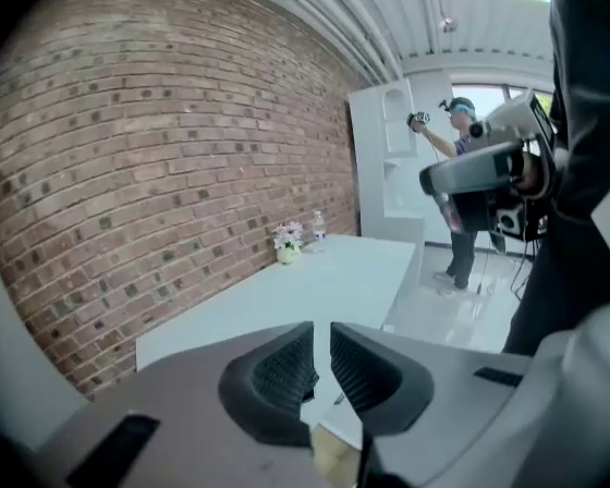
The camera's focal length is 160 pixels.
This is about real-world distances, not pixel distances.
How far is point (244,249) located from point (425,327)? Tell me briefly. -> The distance separating point (244,249) and point (425,327) is roughly 1427 millimetres.
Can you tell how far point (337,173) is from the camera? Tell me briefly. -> The depth of point (337,173) is 1248 millimetres.
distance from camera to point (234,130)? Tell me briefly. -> Point (234,130) lies at roughly 608 millimetres from the camera.
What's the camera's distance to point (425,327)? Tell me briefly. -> Measured from the camera, point (425,327) is 1031 millimetres away.
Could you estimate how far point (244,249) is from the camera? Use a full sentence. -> The estimated depth of point (244,249) from the camera is 733 millimetres.
